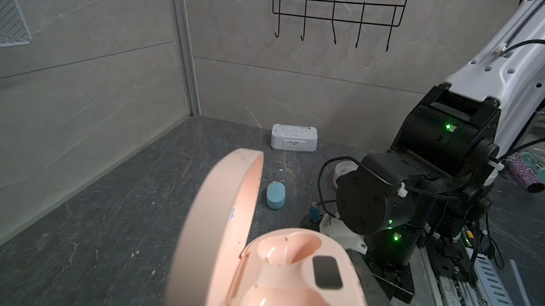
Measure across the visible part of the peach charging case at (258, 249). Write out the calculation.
True span ≈ 5.5 cm
Edge pixels: (176, 249), (343, 249)
Span in the image = 343 - 176 = 167 px
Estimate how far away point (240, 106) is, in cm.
82.4
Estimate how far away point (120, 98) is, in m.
0.567
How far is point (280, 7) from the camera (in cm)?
63.9
